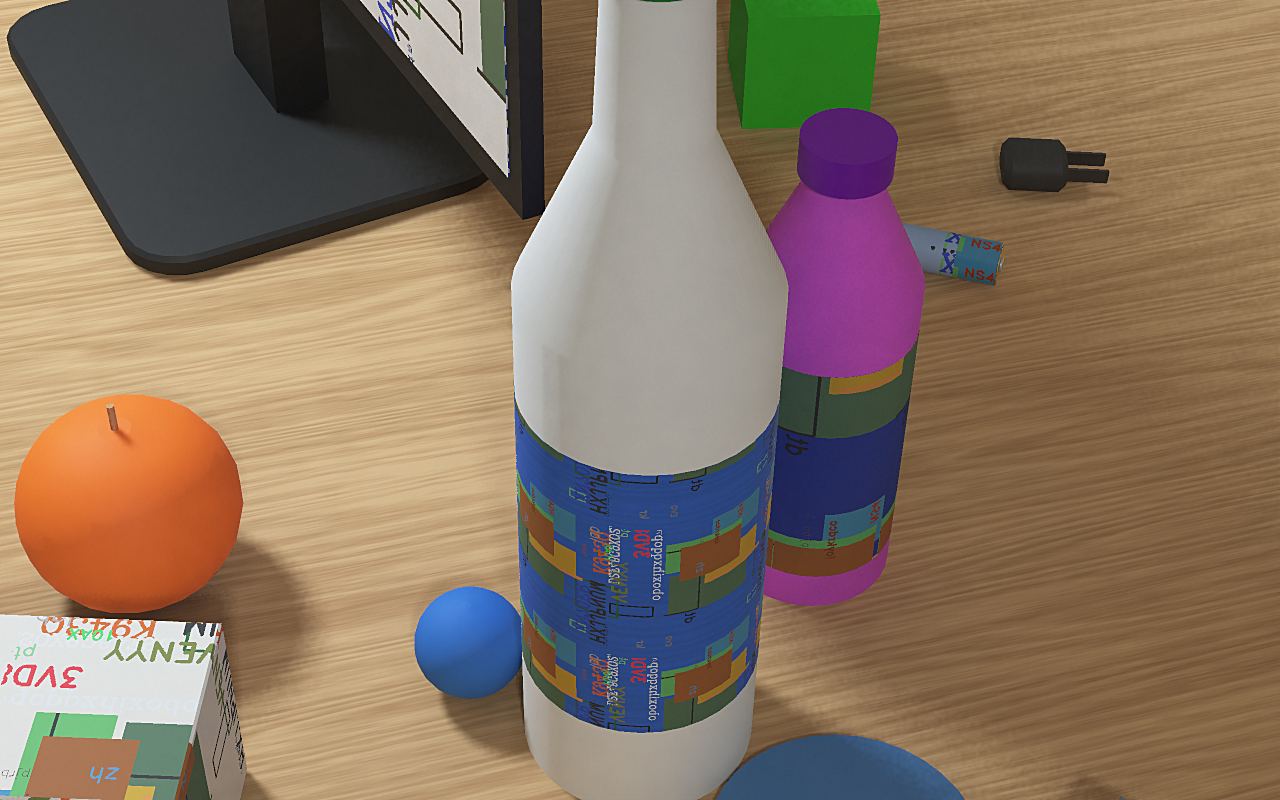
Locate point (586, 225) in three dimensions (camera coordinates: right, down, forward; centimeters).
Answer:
(-1.4, -4.5, 53.6)

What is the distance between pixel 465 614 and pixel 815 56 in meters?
0.360

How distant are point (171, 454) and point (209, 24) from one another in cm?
36.1

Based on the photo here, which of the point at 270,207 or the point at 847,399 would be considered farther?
the point at 270,207

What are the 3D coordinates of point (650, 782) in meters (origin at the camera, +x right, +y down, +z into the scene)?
(0.003, 0.121, 0.657)

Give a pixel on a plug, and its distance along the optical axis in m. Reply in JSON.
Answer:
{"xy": [1046, 165], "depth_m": 0.909}

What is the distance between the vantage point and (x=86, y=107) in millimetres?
937

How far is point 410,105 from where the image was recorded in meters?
0.943

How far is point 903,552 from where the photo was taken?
755mm

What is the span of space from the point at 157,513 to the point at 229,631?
0.059 m

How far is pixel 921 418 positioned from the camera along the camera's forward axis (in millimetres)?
808

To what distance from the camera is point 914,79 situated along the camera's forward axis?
3.231ft

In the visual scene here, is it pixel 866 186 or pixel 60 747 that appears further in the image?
pixel 866 186

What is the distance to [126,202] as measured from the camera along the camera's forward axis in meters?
0.886

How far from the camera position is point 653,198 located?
1.730 feet

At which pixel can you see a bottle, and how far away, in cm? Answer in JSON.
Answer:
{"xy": [841, 361], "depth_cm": 65.8}

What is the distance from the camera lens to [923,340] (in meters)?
0.843

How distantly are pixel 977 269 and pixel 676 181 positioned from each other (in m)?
0.358

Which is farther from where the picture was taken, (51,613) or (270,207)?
(270,207)
